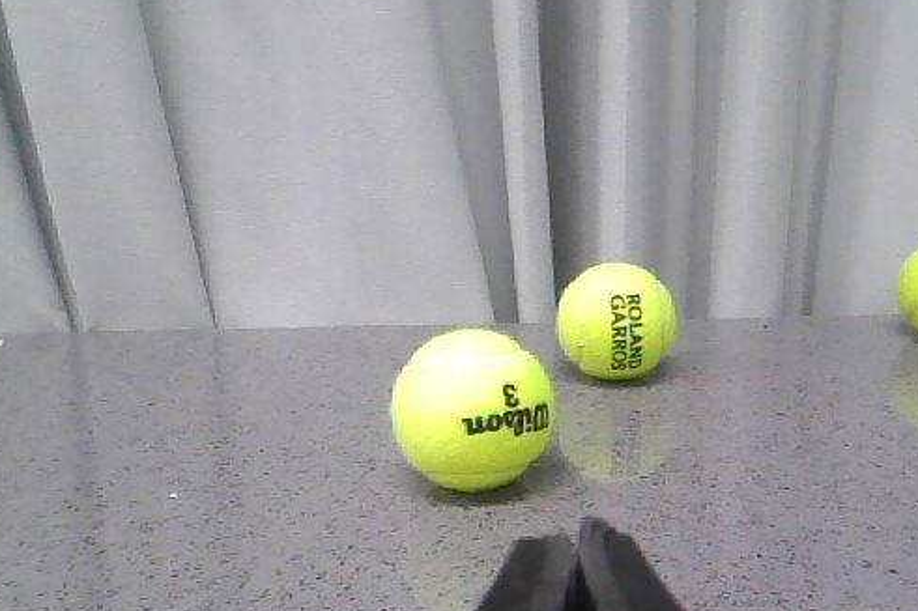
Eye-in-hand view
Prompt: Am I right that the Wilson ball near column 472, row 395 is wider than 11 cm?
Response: Nope

